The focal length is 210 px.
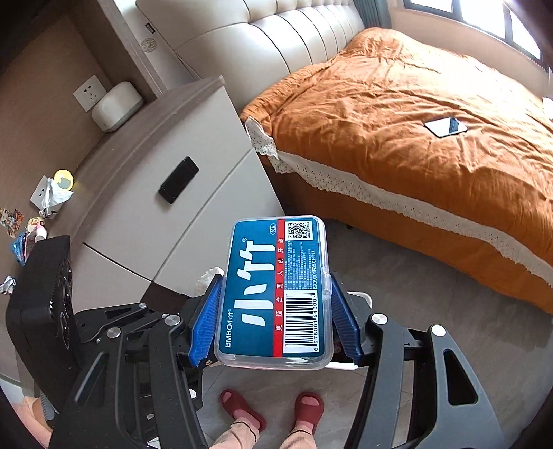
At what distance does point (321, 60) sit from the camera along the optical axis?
77.1 centimetres

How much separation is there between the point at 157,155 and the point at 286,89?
0.552m

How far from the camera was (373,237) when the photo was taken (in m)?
0.882

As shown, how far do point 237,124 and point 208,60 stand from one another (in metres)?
0.336

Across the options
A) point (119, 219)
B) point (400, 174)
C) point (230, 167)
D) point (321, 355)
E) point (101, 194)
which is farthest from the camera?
point (400, 174)

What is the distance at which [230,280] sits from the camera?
103 mm

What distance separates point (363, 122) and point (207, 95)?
437 millimetres

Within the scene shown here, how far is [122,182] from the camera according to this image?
0.219 meters

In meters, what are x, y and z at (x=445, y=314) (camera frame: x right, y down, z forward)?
(0.694, 0.361, 0.603)

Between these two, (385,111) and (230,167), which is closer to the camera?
(230,167)

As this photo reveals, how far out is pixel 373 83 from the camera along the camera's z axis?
2.030 feet

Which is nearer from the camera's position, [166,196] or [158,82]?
[166,196]

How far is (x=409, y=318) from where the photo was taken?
2.167 ft

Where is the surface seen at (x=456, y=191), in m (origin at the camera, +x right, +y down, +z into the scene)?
(0.438, -0.085, 0.371)

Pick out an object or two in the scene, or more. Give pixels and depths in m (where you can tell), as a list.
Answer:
- black handle (178,180): 0.302 m
- white box (116,107): 0.324 m
- blue label (277,290): 0.097 m
- phone (446,126)
- white tissue (52,197)
- orange cover (397,121): 0.493 m

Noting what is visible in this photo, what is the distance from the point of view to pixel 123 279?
10.42 inches

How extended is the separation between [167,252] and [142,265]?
53mm

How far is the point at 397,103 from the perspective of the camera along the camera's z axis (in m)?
0.533
